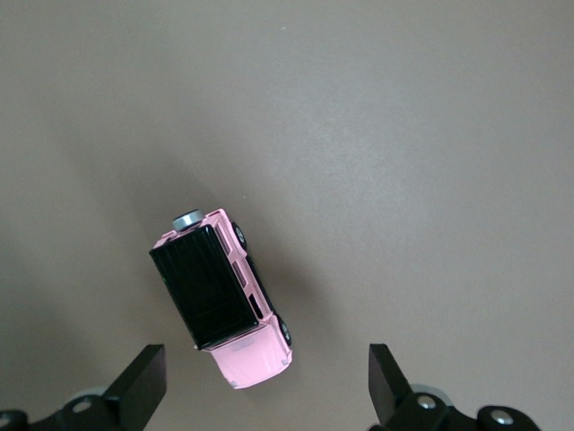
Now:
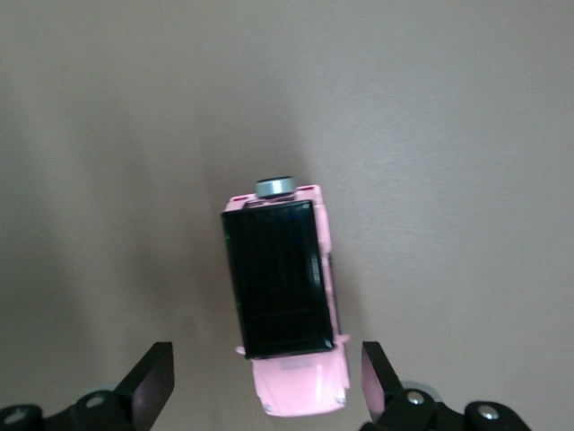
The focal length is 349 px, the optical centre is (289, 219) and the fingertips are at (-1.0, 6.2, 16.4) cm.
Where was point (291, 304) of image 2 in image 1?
[219, 302]
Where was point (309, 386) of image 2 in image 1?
[258, 358]
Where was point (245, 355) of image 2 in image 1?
[198, 348]
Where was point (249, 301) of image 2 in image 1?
[188, 308]
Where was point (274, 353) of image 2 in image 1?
[219, 340]
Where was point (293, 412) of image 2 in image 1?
[253, 381]
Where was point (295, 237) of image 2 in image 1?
[206, 254]
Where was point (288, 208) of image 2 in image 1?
[195, 234]
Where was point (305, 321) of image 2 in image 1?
[231, 310]
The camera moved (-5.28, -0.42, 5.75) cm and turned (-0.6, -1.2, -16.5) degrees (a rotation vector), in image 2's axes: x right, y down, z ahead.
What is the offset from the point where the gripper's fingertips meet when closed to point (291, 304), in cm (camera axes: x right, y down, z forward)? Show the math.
In image 1: (219, 302)
Lens distortion: small
Without the rotation = (219, 302) rotated by (0.6, 1.2, 16.5) degrees = (207, 276)
Shift in x = 207 - 291 = -84 px
Pixels from centre = 207 - 289 = -82 px
Depth = (focal length * move right - pixels from centre * move ahead) / shift = (349 * (-5.28) - (-82) * 5.75) / (-84) = (-1842.72 - (-471.5)) / (-84) = -1371.22 / (-84) = 16.3 cm
Right of the camera = (x - centre x) * depth / focal length = (291 - 289) * 16.3 / 349 = 0.1 cm
Down from the camera = (y - centre y) * depth / focal length = (304 - 219) * 16.3 / 349 = 4.0 cm
From the fingertips = (right, down, depth) - fingertips = (0.1, 4.0, 16.3) - (-1.0, 6.2, 16.4) = (1.1, -2.2, -0.1) cm
Would the fingertips close on that exact spot? no
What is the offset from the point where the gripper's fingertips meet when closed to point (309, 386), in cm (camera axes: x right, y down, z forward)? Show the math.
In image 1: (258, 358)
Lens distortion: small
Without the rotation = (258, 358) rotated by (0.6, 1.2, 16.5) degrees = (228, 340)
Shift in x = 228 - 309 = -81 px
Pixels from centre = 228 - 289 = -61 px
Depth = (focal length * move right - pixels from centre * move ahead) / shift = (349 * (-5.28) - (-61) * 5.75) / (-81) = (-1842.72 - (-350.75)) / (-81) = -1491.97 / (-81) = 18.4 cm
Right of the camera = (x - centre x) * depth / focal length = (309 - 289) * 18.4 / 349 = 1.1 cm
Down from the camera = (y - centre y) * depth / focal length = (386 - 219) * 18.4 / 349 = 8.8 cm
From the fingertips = (right, down, depth) - fingertips = (1.1, 8.8, 18.4) - (-1.0, 6.2, 16.4) = (2.1, 2.6, 2.0) cm
Would the fingertips close on that exact spot? no
